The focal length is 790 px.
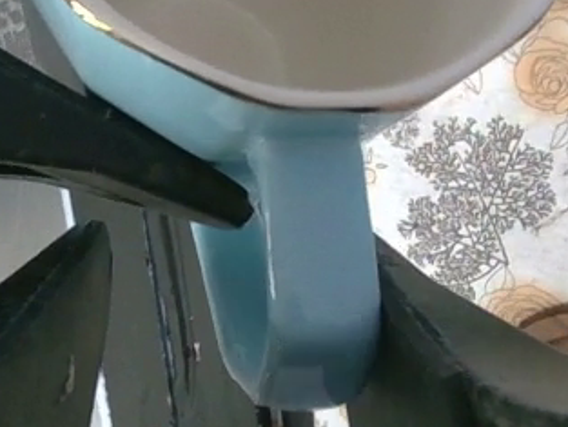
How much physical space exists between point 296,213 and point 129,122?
0.029 m

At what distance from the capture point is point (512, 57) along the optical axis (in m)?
0.298

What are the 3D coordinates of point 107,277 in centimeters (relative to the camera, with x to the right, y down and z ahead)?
(-3.2, 1.1, 14.1)

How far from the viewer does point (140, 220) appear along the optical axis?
434mm

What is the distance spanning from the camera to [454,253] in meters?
0.341

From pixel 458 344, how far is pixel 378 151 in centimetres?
26.0

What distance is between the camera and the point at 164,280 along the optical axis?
1.452 ft

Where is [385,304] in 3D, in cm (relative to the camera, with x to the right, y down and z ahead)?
(1.3, 1.2, 10.6)

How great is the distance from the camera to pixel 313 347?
0.360 ft

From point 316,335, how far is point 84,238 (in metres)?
0.043

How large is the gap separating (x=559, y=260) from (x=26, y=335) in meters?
0.267

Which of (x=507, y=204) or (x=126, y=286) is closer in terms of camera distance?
(x=507, y=204)

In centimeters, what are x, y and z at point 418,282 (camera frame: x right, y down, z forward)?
(1.8, 0.9, 10.9)

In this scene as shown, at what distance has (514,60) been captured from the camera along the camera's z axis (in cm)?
29.7

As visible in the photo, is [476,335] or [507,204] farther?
[507,204]

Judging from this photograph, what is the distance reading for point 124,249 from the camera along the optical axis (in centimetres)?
45.0

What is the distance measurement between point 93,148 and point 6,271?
44.5 centimetres

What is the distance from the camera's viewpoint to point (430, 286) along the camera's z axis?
4.14 inches

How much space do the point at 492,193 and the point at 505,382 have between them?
25.6 centimetres

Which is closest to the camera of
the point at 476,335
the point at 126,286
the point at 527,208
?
the point at 476,335

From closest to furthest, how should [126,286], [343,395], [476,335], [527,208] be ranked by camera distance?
[476,335] < [343,395] < [527,208] < [126,286]

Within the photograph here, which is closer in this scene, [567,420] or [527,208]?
[567,420]

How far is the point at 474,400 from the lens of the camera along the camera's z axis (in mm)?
69
